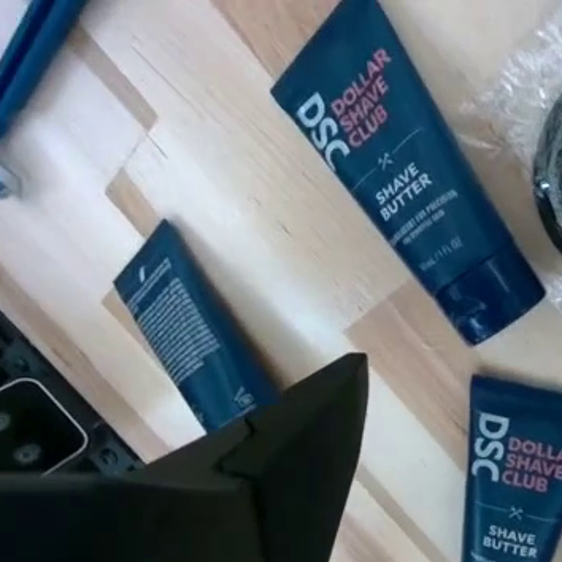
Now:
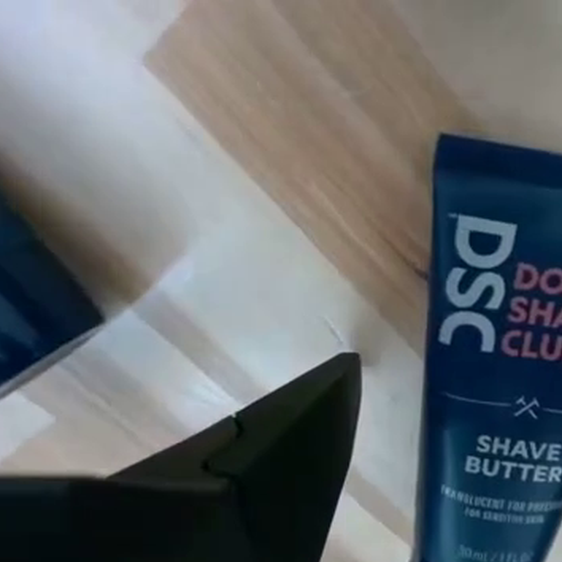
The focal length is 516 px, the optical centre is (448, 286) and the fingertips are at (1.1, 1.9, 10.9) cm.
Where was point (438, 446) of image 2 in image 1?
[471, 530]
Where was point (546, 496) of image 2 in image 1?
out of view
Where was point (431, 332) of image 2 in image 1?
[468, 468]
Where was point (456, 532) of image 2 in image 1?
out of view
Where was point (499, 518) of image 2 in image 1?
out of view
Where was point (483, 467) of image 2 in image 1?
[492, 543]
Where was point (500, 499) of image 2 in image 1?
out of view
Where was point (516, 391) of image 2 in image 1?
[510, 503]
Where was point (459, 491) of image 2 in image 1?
[480, 556]
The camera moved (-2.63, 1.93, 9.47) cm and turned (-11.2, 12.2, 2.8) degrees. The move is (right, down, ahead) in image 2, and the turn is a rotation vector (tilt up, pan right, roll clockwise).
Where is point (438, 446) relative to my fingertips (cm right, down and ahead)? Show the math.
Match in image 1: (471, 530)
Lens distortion: small
Corrected for the turn = (471, 530) rotated by (11.2, -12.2, -2.8) degrees = (371, 419)
Shift in x = 371 − 438 = -67 px
Pixels from centre = 371 − 448 = -77 px
Depth = (focal length × move right − pixels from centre × move ahead) / shift = (516 × (-2.63) − (-77) × 9.47) / (-67) = (-1357.08 − (-729.19)) / (-67) = -627.89 / (-67) = 9.4 cm
Right of the camera = (x − centre x) × depth / focal length = (438 − 448) × 9.4 / 516 = -0.2 cm
Down from the camera = (y − centre y) × depth / focal length = (446 − 286) × 9.4 / 516 = 2.9 cm
From the fingertips = (right, down, depth) − fingertips = (-0.2, 2.9, 9.4) − (1.1, 1.9, 10.9) = (-1.3, 1.0, -1.5) cm
If I closed now, would that point be between the fingertips? yes
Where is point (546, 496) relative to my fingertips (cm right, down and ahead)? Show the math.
Match in image 1: out of view, so can't triangulate
Depth ≈ 9.6 cm
Right of the camera = (x − centre x) × depth / focal length = (546 − 448) × 9.6 / 516 = 1.8 cm
Down from the camera = (y − centre y) × depth / focal length = (496 − 286) × 9.6 / 516 = 3.9 cm
From the fingertips = (right, down, depth) − fingertips = (1.8, 3.9, 9.6) − (1.1, 1.9, 10.9) = (0.7, 2.0, -1.3) cm
If I closed now, would that point be between the fingertips? maybe
